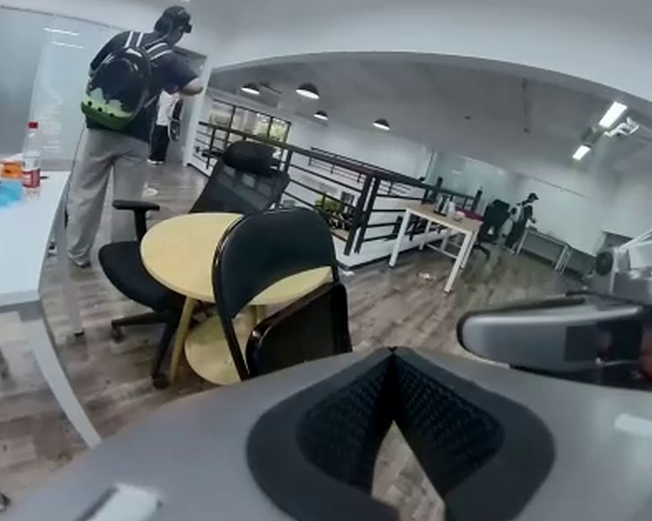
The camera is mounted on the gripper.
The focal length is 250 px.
<question>Please tell me the depth of the chair seen at (275, 290) as seen from the camera. Answer in m.</question>
<answer>~0.66 meters</answer>
<question>Please compute the straight-line distance between point (301, 2) and the chair seen at (275, 290). Answer in m.</question>
<answer>~3.85 meters</answer>
<question>What's the distance from my viewpoint to point (325, 27)? Answer in m.</question>
<answer>~2.24 meters</answer>
<question>depth of point (281, 0)
Answer in m.</question>
<answer>~2.62 meters</answer>
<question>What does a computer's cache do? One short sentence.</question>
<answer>It keeps frequently used data close at hand for faster access.</answer>
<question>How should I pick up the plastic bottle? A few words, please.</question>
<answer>Gently, upright, around its middle.</answer>
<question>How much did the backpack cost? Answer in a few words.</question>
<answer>Can't tell from the photo.</answer>
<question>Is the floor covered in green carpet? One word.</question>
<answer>No</answer>
